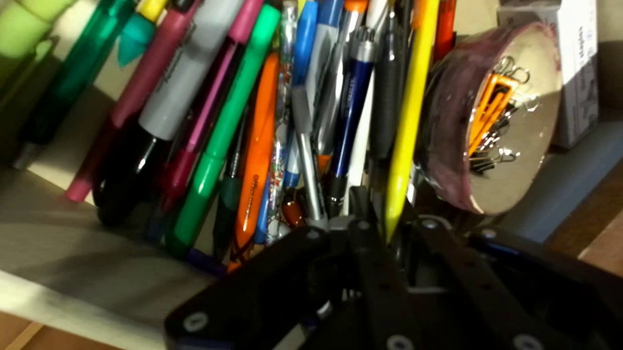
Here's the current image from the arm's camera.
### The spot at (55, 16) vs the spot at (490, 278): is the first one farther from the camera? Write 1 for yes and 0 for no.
1

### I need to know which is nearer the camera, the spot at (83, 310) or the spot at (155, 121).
the spot at (83, 310)

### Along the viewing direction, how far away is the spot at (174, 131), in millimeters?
161 mm

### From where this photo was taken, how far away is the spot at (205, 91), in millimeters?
167 mm

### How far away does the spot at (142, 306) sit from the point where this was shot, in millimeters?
141 mm

